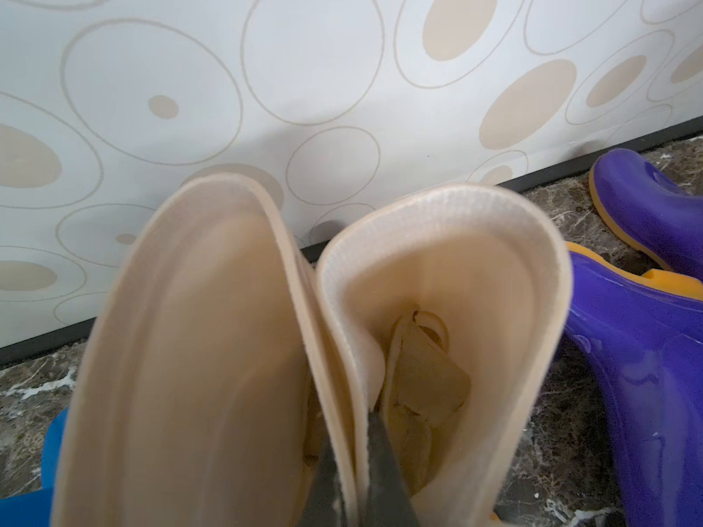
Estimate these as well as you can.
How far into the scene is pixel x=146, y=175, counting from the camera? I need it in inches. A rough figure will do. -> The depth is 10 in.
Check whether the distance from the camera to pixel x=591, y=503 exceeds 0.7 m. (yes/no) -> No
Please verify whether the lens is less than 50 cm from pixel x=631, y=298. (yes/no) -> Yes
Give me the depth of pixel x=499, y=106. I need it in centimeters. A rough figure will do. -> About 31 cm from the camera.
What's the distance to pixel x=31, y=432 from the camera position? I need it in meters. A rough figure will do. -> Roughly 0.33 m.
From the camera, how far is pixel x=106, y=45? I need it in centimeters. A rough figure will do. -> It's about 17 cm away.
